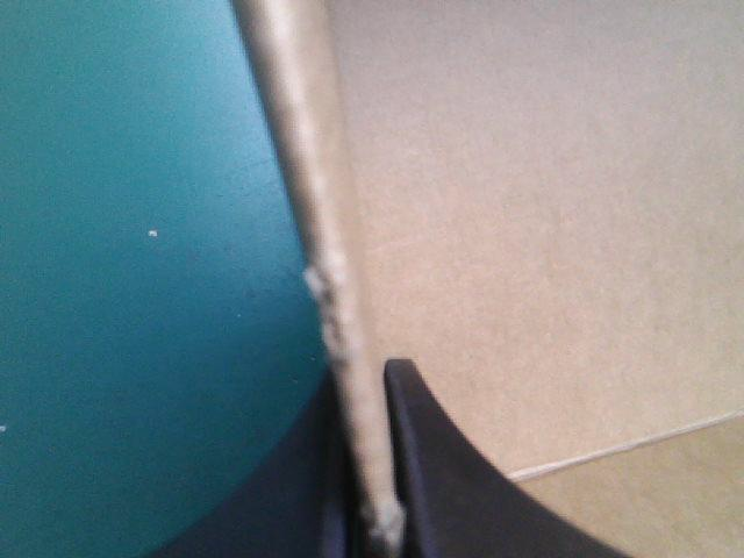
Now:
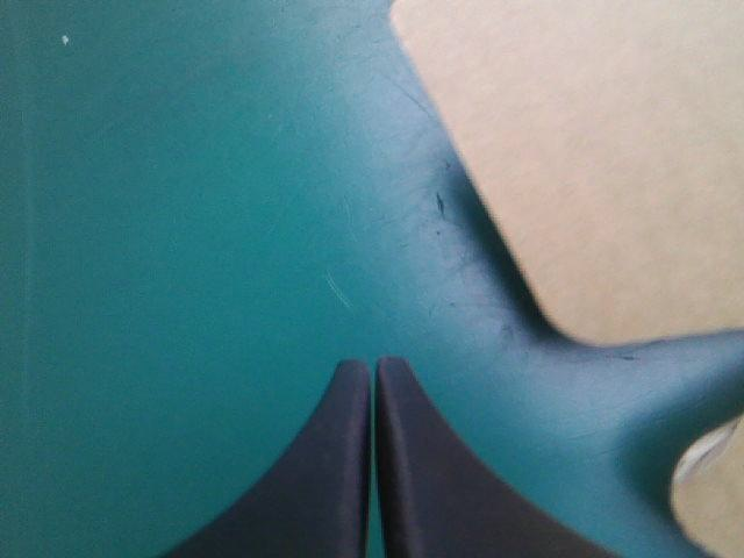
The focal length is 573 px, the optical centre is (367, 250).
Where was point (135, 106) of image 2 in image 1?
[69, 525]
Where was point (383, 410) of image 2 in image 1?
on the gripper
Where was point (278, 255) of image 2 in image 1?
out of view
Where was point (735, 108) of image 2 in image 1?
out of view
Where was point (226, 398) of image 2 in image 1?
out of view
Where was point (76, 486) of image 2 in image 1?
out of view
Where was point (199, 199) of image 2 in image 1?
out of view
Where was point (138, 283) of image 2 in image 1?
out of view
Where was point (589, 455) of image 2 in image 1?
out of view
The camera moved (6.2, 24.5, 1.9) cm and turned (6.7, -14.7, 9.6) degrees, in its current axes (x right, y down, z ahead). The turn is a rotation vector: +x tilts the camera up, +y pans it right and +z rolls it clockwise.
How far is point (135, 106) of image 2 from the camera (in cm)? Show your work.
Same point in image 1: (69, 525)
Lens distortion: small
Without the rotation = (69, 525) rotated by (-6.7, 14.7, -9.6) degrees = (276, 619)
Shift in y = 619 − 106 = 513 px
Pixels from centre = 619 − 250 = 369 px
Depth = (focal length × move down − pixels from centre × move ahead) / shift = (573 × 24.5 − 369 × 1.9) / 513 = (14038.5 − 701.1) / 513 = 13337.4 / 513 = 26.0 cm
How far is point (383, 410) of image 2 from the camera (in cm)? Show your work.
Same point in image 1: it moves with the camera, so can't triangulate
Estimated depth ≈ 9.6 cm
